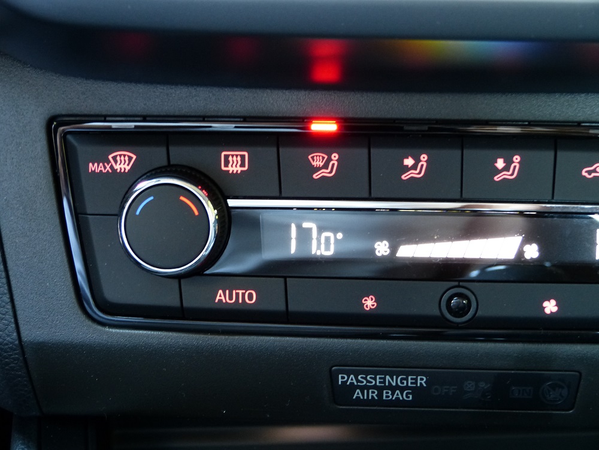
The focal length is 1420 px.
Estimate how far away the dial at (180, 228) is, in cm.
38.7
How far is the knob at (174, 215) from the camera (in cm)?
38.7
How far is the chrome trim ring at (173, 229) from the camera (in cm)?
38.2
